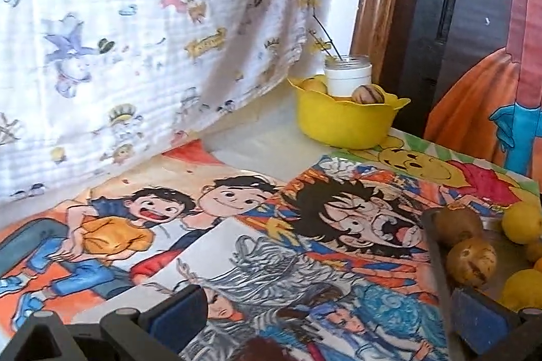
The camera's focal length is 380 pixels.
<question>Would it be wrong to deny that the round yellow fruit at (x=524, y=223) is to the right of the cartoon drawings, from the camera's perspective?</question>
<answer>Yes</answer>
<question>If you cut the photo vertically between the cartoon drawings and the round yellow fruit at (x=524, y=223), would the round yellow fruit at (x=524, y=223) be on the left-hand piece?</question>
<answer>No</answer>
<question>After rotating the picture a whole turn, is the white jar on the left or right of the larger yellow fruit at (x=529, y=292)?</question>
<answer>Left</answer>
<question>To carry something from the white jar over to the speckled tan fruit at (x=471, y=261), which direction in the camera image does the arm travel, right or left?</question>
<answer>Right</answer>
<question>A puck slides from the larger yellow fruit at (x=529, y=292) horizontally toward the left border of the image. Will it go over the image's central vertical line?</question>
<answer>Yes</answer>
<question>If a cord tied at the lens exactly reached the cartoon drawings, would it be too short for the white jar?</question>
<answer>Yes</answer>
